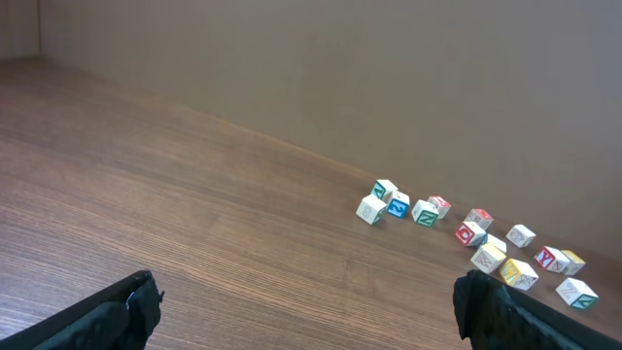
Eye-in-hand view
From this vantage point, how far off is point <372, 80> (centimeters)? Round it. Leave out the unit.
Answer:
56
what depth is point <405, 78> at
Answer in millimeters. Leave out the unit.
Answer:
556
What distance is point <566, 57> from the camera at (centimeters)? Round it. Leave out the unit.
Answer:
51
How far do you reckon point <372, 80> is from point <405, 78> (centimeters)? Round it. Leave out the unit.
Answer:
6
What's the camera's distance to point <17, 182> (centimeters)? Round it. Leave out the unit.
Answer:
32
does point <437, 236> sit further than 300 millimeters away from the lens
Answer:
yes
